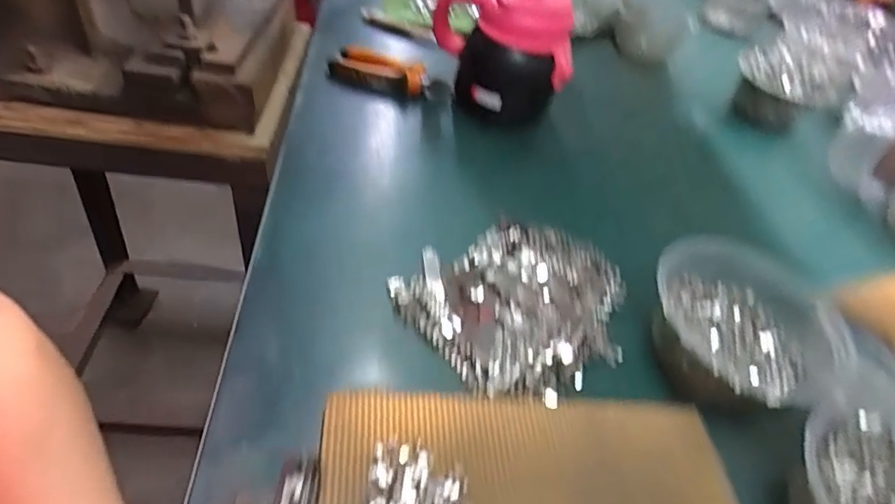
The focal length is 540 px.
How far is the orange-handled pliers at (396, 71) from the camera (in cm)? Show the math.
Edge pixels: (328, 60), (451, 92)
Actual size parallel to the image plane ≈ 15.9 cm
Size in pixels = sqrt((451 - 328)^2 + (92 - 60)^2) = 127 px
Distance = focal length * actual size / size in pixels = 540 * 15.9 / 127 = 67.6 cm
